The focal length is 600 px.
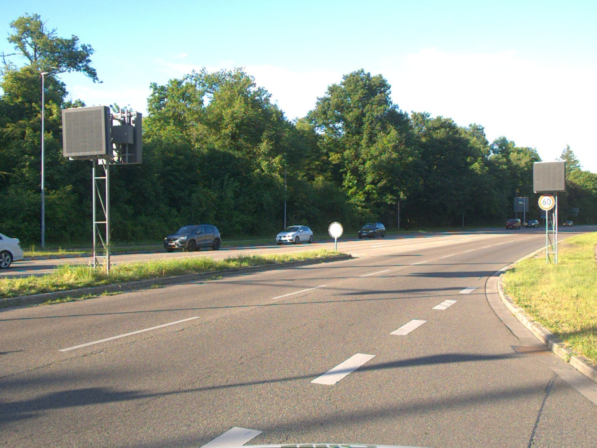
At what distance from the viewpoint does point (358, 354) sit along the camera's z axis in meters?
7.26

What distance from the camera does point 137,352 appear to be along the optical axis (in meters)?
7.10

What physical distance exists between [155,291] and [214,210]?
130ft

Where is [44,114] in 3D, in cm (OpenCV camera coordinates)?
(-1868, -765, 4414)

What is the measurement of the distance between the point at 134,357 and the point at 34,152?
37195mm

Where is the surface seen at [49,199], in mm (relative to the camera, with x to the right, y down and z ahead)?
(-15634, -1473, 37704)

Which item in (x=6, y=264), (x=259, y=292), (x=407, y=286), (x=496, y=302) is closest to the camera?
(x=496, y=302)

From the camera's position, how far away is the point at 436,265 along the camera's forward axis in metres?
22.0

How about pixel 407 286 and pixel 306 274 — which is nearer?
pixel 407 286

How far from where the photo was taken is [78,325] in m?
8.95

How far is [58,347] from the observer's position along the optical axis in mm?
7307

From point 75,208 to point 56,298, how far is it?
32081 millimetres

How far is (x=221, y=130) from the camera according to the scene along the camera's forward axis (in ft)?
195

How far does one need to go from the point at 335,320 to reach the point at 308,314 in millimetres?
644

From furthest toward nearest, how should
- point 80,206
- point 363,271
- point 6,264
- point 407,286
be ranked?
1. point 80,206
2. point 6,264
3. point 363,271
4. point 407,286

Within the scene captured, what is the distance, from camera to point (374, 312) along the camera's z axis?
34.7ft

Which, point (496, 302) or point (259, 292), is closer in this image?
point (496, 302)

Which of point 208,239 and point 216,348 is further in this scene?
point 208,239

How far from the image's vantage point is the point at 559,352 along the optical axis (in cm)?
761

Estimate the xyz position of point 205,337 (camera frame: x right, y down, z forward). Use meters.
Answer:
(-1.24, 1.44, 8.03)

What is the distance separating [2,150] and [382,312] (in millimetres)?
39029

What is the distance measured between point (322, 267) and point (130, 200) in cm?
3286

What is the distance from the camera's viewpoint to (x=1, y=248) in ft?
68.6
